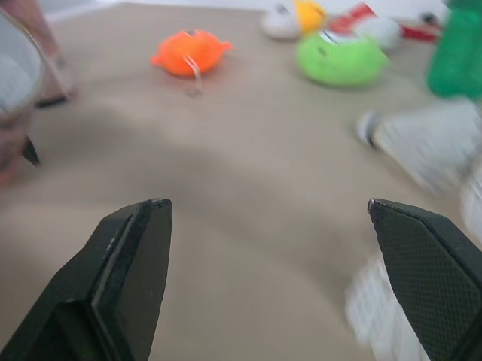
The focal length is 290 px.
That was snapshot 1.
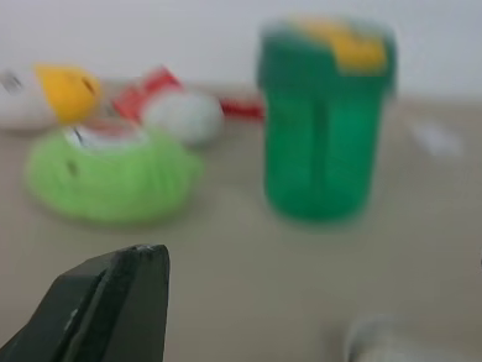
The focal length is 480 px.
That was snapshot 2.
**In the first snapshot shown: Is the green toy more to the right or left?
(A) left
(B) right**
(B) right

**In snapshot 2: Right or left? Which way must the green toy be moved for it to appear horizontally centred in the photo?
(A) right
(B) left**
(A) right

